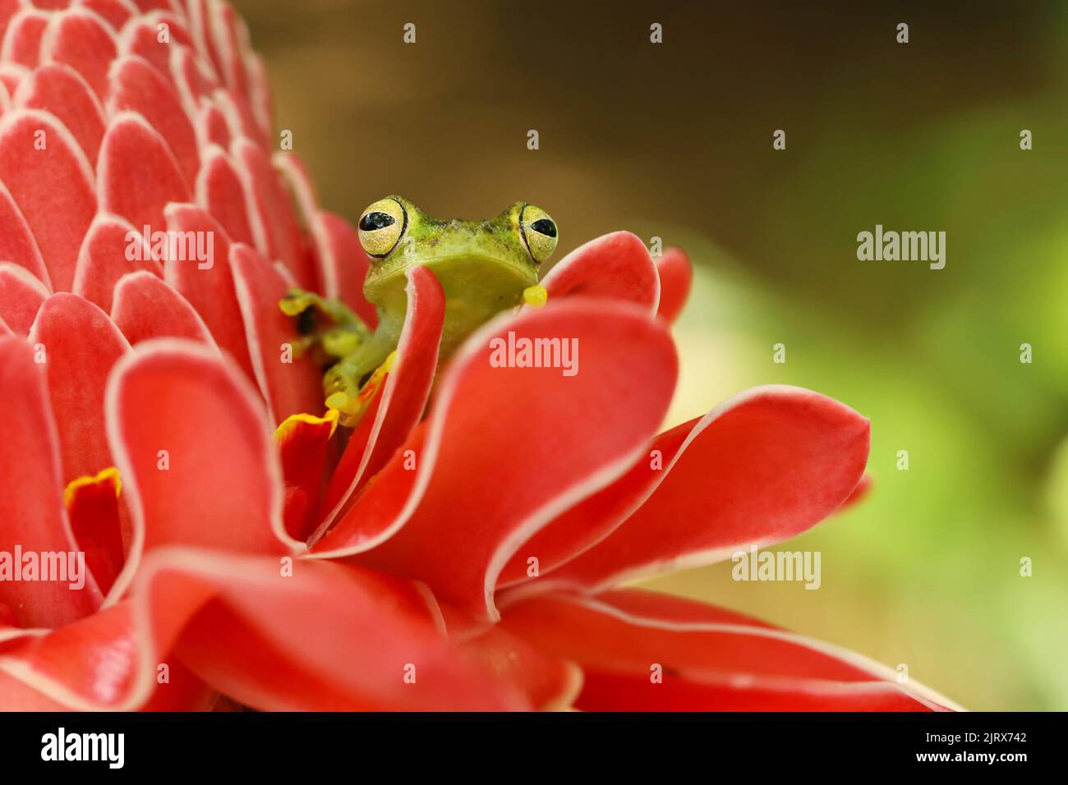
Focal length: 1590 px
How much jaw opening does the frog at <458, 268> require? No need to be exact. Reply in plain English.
I'd say 14 millimetres.
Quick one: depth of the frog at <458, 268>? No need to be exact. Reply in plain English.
It's about 136 millimetres away.
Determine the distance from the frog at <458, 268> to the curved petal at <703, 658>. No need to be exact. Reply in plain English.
Estimated: 41 millimetres.
